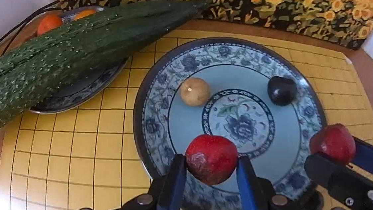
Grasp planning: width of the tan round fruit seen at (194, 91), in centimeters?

Around 2.4 centimeters across.

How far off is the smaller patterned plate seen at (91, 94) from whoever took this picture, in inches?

5.9 inches from the camera.

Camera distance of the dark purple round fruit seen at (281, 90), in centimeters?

The depth is 17.7 centimeters.

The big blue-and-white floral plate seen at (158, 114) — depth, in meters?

Maybe 0.162 meters.

